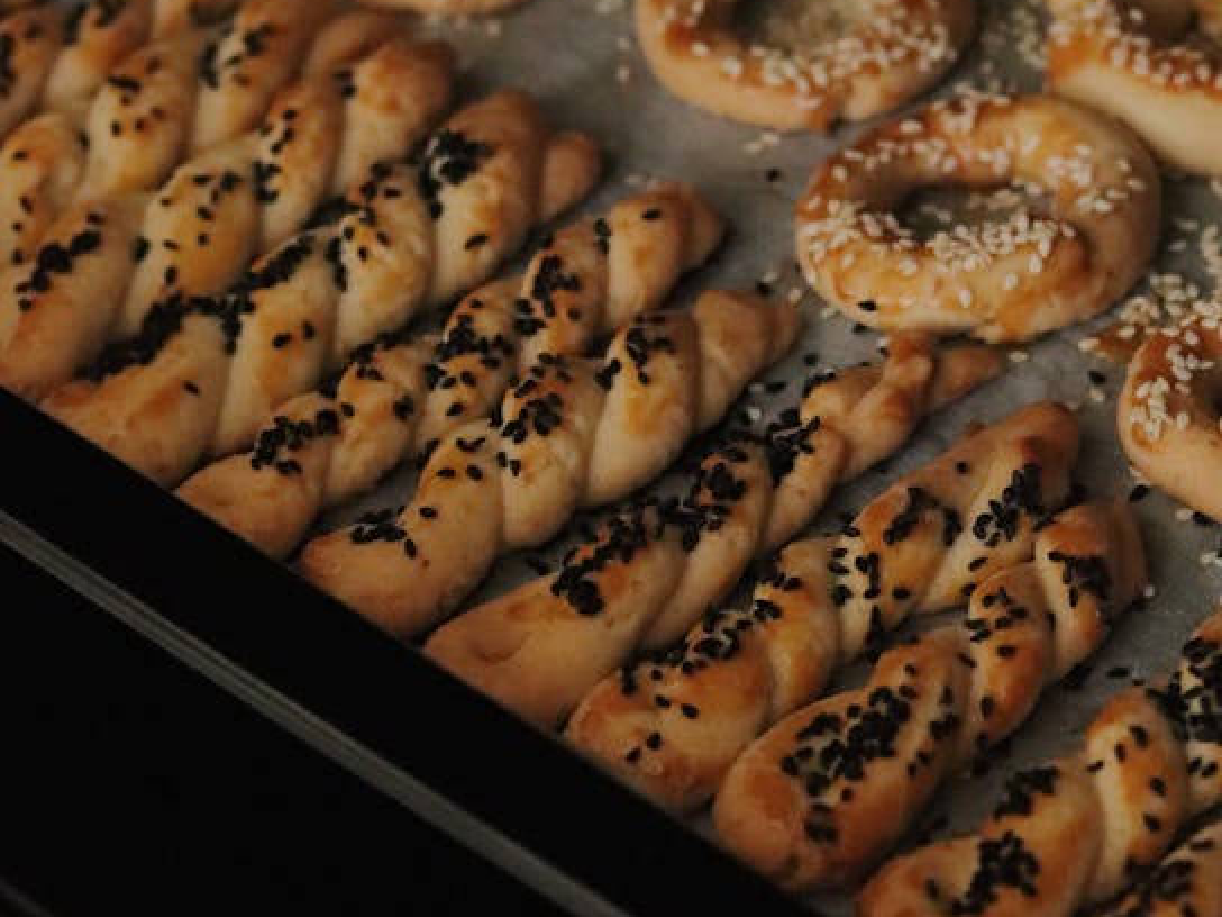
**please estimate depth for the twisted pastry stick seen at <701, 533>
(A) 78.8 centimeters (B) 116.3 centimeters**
(A)

